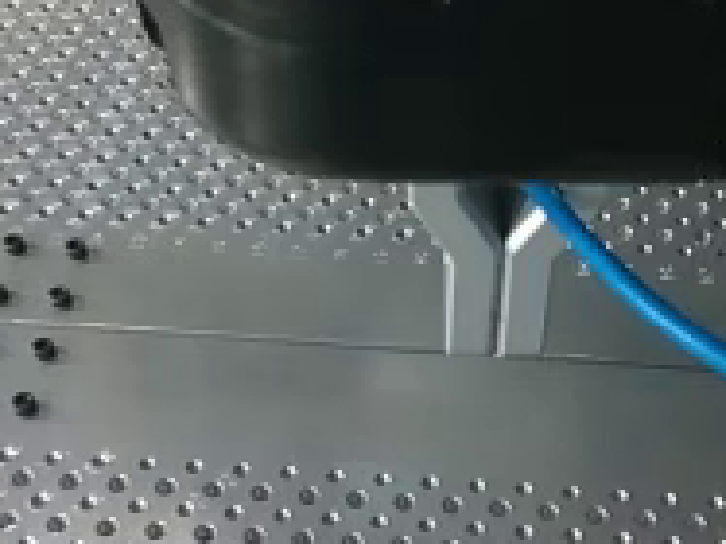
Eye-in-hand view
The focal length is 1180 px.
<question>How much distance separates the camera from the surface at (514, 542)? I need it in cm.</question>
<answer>47.7 centimeters</answer>
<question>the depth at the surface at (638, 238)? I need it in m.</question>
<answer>0.584 meters</answer>
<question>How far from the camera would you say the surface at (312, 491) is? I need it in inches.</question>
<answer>19.5 inches</answer>
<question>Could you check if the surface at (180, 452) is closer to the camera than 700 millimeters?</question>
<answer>Yes</answer>
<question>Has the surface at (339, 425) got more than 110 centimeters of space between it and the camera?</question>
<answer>No</answer>
